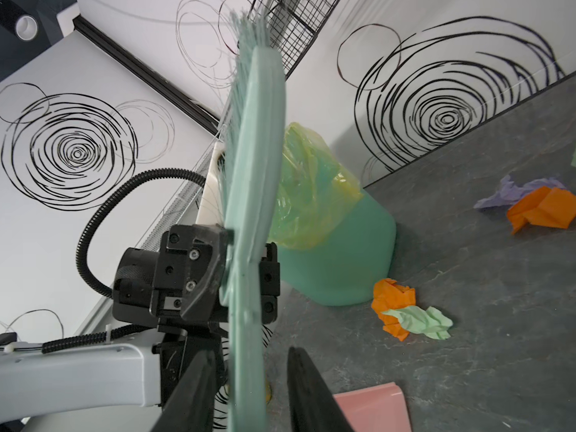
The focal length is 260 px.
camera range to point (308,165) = 413 millimetres
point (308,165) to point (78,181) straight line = 603 millimetres
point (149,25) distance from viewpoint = 641 millimetres
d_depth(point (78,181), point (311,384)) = 522 millimetres
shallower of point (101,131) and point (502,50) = Point (502,50)
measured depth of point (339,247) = 412 millimetres
